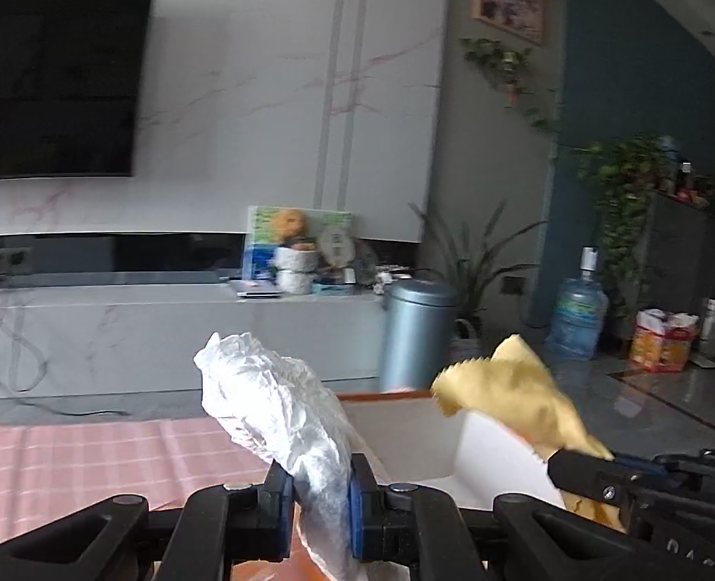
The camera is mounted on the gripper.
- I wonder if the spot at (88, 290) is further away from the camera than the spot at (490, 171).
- No.
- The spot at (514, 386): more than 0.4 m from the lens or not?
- No.
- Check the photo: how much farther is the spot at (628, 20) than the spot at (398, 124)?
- Approximately 0.44 m.
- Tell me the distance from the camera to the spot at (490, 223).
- Approximately 2.26 m.
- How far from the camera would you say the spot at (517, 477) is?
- Approximately 0.45 m.
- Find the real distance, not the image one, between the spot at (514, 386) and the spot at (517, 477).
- Approximately 0.30 m.
